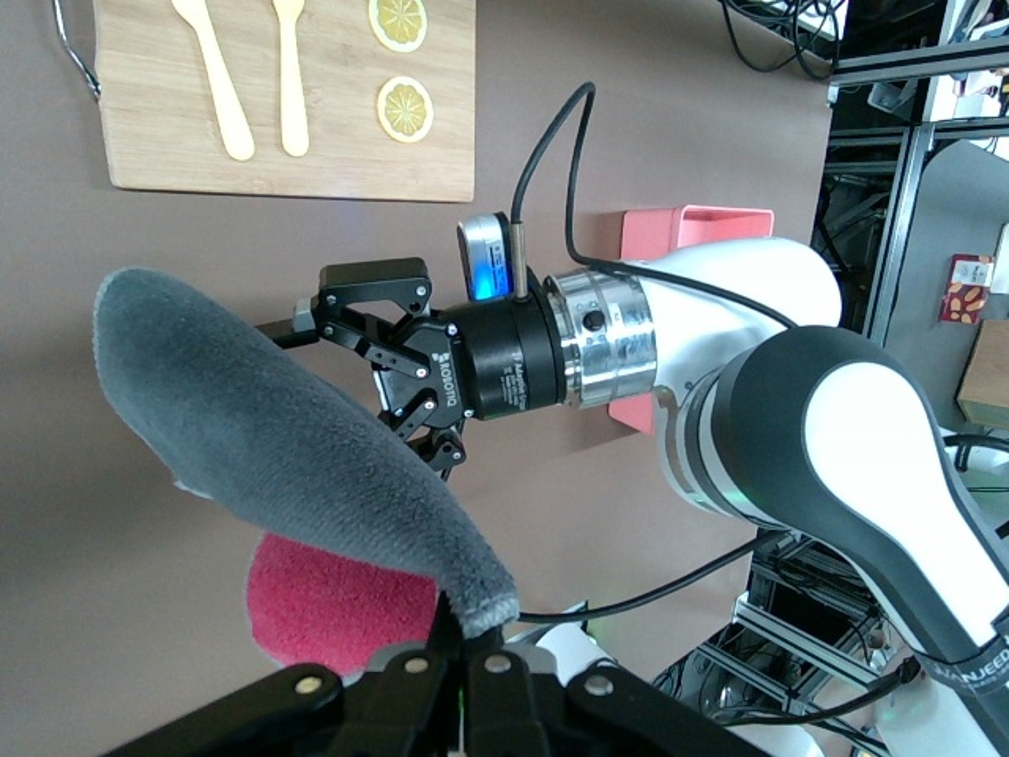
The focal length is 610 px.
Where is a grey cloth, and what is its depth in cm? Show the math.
Location: (254, 434)
Edges: (256, 523), (347, 396)
Size in pixels = √((347 − 256)² + (523 − 396)²) = 156 px
Real size ≈ 4.2 cm
Distance from the camera = focal length × real size / size in pixels = 610 × 4.2 / 156 = 16.4 cm
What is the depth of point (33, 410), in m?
0.455
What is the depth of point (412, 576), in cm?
15.6
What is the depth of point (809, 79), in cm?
108.0
